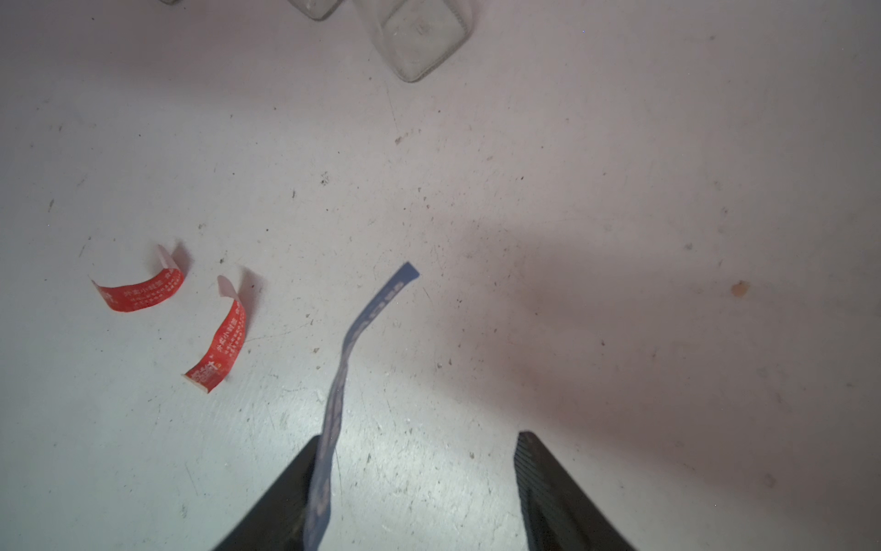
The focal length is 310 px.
Give the distance from the end effector fingertips to the bluish label at column 341, row 381. (Unit: centimeters) Round it. -> 10 cm
